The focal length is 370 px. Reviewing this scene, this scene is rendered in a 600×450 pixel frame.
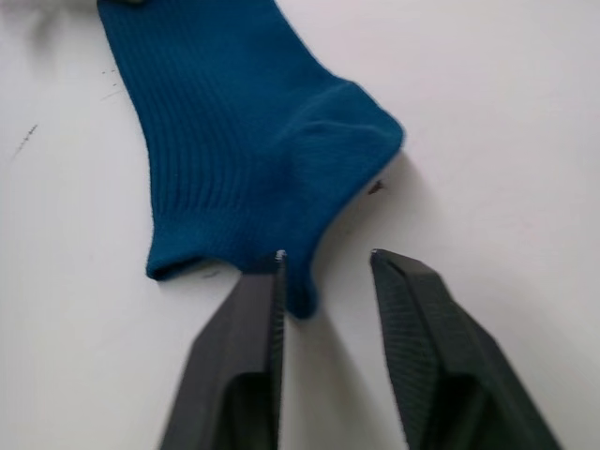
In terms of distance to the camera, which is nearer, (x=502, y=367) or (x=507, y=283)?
(x=502, y=367)

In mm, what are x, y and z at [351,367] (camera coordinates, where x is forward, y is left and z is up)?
(97, -14, -38)

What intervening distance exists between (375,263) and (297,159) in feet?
0.140

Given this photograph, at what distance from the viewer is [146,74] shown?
156 millimetres

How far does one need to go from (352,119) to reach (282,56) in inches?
1.95

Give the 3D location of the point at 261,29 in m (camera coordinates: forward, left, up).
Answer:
(0.159, 0.016, 0.086)

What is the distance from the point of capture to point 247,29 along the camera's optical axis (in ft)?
0.526

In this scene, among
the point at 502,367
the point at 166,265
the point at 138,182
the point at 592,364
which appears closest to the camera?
the point at 502,367

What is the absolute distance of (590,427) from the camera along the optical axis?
8.4 cm

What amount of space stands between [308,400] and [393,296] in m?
0.037

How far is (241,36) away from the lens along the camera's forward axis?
0.159 metres

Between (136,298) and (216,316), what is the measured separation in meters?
0.055

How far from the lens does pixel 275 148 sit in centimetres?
12.5

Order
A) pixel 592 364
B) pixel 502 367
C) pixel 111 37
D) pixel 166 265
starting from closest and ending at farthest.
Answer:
1. pixel 502 367
2. pixel 592 364
3. pixel 166 265
4. pixel 111 37

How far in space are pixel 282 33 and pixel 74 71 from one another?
0.100m

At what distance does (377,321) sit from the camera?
0.100 m

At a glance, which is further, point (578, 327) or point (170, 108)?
point (170, 108)

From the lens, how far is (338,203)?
10.8 cm

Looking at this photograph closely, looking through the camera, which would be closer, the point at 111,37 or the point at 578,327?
the point at 578,327

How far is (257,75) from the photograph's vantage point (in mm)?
147

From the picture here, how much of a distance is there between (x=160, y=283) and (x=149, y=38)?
0.387 feet

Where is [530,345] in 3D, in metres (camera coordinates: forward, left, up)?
(0.093, -0.060, -0.031)

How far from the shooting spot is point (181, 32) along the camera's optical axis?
16.5cm
